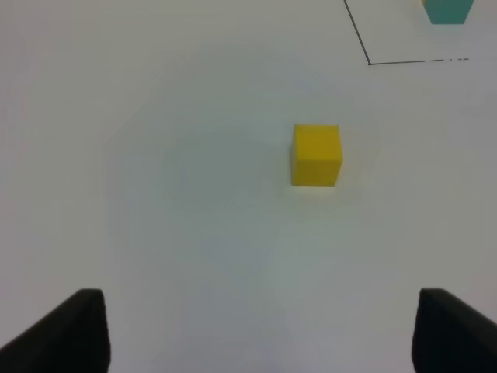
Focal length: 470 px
Not the length, the width: how wide is the yellow cube (cm)? Leave out the unit.
3.3
